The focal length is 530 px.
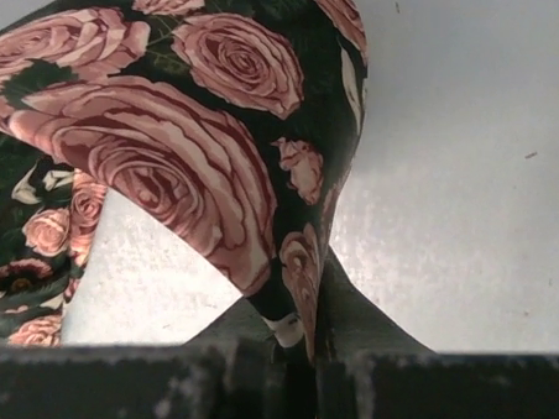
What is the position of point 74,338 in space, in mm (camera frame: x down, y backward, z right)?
(52, -224, -83)

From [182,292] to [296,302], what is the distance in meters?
0.122

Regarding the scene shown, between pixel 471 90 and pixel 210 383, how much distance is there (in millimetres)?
123

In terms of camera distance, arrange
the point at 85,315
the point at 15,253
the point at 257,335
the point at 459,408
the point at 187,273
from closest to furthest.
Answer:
the point at 459,408, the point at 257,335, the point at 15,253, the point at 187,273, the point at 85,315

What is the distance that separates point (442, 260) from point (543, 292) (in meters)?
0.036

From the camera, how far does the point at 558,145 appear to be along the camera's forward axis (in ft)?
0.464

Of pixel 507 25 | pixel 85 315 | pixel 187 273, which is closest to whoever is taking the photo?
pixel 507 25

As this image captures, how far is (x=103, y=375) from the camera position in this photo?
0.114 ft

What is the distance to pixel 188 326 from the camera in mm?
209

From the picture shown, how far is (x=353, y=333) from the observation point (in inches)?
3.24

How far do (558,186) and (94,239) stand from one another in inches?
5.96

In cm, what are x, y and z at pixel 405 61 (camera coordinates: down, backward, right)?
(-3.9, -13.6, 3.3)

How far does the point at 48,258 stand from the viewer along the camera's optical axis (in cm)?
17.8

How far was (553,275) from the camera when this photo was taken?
0.167 meters

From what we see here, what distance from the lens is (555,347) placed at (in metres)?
0.185

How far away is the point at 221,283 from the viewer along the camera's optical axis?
0.193 m

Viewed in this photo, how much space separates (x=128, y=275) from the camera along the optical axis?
0.649ft

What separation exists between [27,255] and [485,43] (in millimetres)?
149

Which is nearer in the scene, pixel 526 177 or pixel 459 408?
pixel 459 408

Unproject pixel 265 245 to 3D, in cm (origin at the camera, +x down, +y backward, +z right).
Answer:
(0.5, -8.2, -0.2)

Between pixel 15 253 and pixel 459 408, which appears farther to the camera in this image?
pixel 15 253

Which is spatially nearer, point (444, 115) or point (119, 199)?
point (444, 115)
